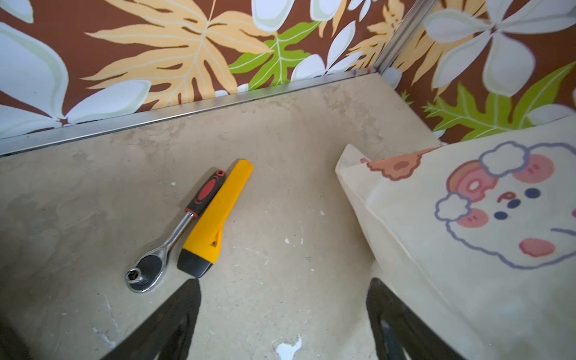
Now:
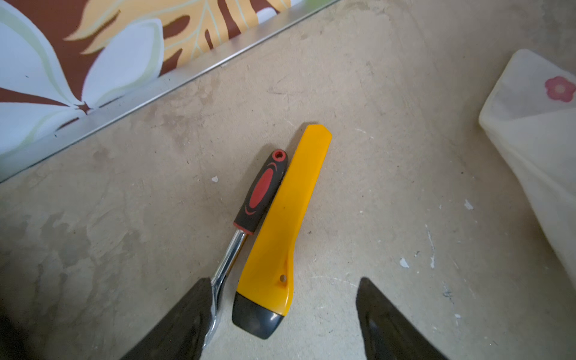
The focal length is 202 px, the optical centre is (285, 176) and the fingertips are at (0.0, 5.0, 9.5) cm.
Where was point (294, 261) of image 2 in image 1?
[222, 235]
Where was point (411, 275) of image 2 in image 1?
[290, 247]
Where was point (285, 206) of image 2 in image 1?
[220, 201]
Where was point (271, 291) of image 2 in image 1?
[206, 248]
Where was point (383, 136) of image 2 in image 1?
[282, 172]
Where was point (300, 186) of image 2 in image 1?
[231, 191]
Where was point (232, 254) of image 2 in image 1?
[181, 228]
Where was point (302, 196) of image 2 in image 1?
[232, 196]
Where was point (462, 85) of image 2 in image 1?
[325, 154]
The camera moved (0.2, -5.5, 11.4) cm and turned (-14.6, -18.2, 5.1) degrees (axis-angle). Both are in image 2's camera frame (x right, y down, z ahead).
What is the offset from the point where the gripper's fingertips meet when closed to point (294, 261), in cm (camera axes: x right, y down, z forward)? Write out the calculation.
Match in image 1: (222, 235)
Lens distortion: small
Corrected for the turn = (222, 235) rotated by (14.6, 18.2, -5.1) degrees = (292, 182)
Shift in y = 182 − 261 = -79 px
Pixels from centre = 182 − 176 = 6 px
Depth = (focal length × move down − pixels from centre × move ahead) ÷ shift = (202 × (-5.5) − 6 × 11.4) ÷ (-79) = (-1111 − 68.4) ÷ (-79) = -1179.4 ÷ (-79) = 14.9 cm
Right of the camera ≈ 0.6 cm
Down from the camera ≈ 5.9 cm
Offset = (right, down, depth) − fingertips = (0.6, 5.9, 14.9) − (0.0, 5.0, 9.5) = (0.6, 0.9, 5.4) cm
Between the fingers? no
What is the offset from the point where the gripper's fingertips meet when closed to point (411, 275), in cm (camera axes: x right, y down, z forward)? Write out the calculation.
Match in image 1: (290, 247)
Lens distortion: small
Corrected for the turn = (290, 247) rotated by (14.6, 18.2, -5.1) degrees = (359, 192)
Shift in y = 192 − 275 = -83 px
Pixels from centre = 192 − 176 = 16 px
Depth = (focal length × move down − pixels from centre × move ahead) ÷ shift = (202 × (-5.5) − 16 × 11.4) ÷ (-83) = (-1111 − 182.4) ÷ (-83) = -1293.4 ÷ (-83) = 15.6 cm
Right of the camera ≈ 9.8 cm
Down from the camera ≈ 7.1 cm
Offset = (right, down, depth) − fingertips = (9.8, 7.1, 15.6) − (0.0, 5.0, 9.5) = (9.8, 2.1, 6.1) cm
Between the fingers? no
